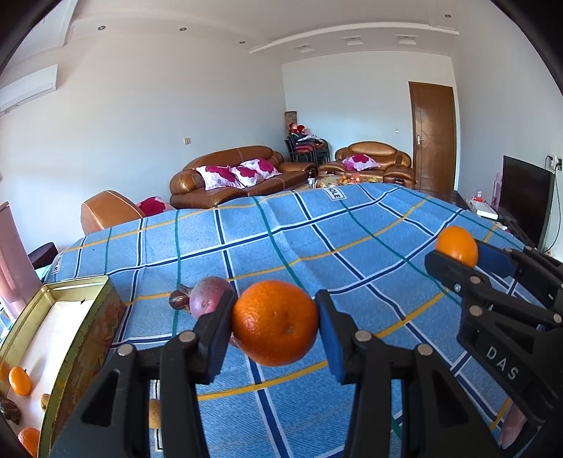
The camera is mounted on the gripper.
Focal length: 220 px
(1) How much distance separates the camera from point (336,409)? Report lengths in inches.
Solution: 4.7 in
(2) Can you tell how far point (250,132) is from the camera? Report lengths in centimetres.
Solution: 335.1 cm
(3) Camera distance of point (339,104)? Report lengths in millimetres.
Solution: 3404 mm
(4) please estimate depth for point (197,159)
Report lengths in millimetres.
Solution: 2578 mm
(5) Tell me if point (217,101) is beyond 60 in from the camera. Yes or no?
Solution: Yes
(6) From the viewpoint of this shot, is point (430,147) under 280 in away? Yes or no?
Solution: Yes
